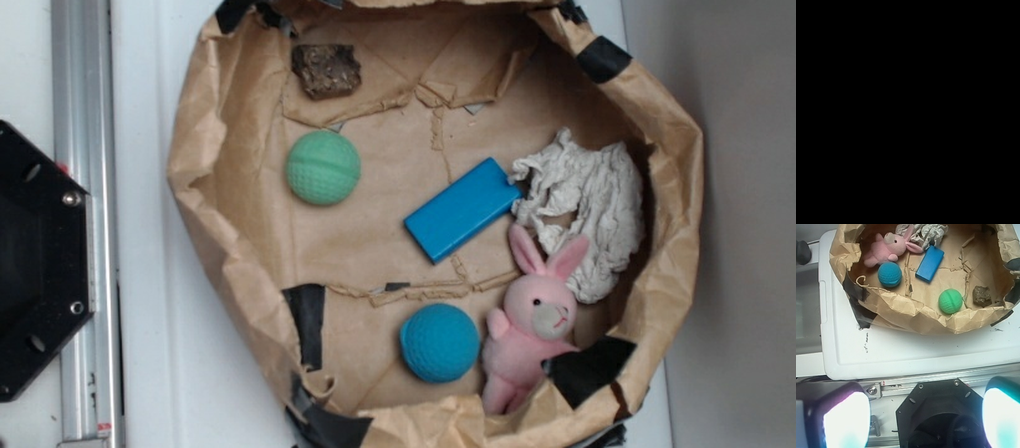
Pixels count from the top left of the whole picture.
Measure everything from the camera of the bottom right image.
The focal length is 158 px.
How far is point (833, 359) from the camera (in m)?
0.264
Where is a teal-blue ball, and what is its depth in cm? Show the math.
Position in the image: (889, 274)
Opposite edges: (877, 274), (901, 274)
Apparent span = 901 - 877 = 24 px
Real span ≈ 3.7 cm
Distance from the camera = focal length × real span / apparent span = 158 × 3.7 / 24 = 24.4 cm
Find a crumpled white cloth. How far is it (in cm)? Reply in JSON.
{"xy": [921, 227], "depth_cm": 25.0}
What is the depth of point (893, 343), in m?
0.266
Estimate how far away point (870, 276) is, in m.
0.263
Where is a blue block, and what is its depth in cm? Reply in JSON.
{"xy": [931, 263], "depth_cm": 26.2}
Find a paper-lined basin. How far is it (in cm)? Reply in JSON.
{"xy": [914, 312], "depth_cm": 17.0}
